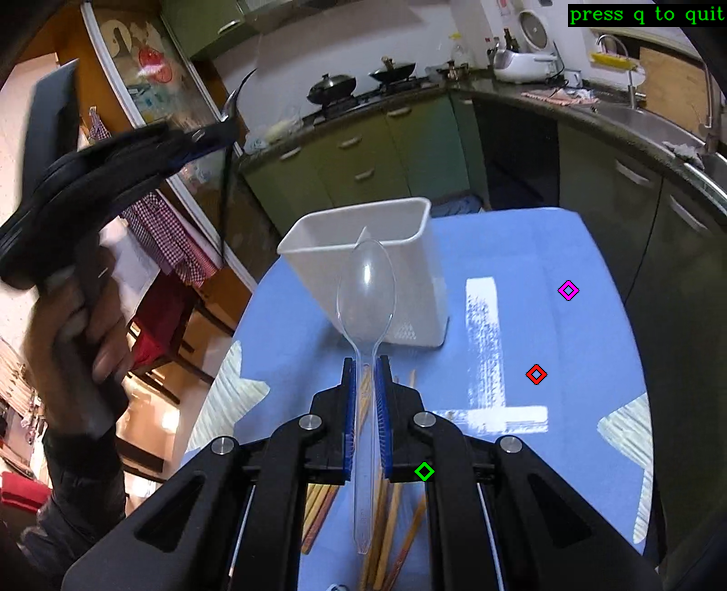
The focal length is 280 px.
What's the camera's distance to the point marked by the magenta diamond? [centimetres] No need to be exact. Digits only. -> 28
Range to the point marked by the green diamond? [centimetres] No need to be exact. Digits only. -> 7
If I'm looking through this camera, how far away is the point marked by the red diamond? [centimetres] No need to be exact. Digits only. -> 24
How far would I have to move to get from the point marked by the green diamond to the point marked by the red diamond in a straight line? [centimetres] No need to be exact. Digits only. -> 24
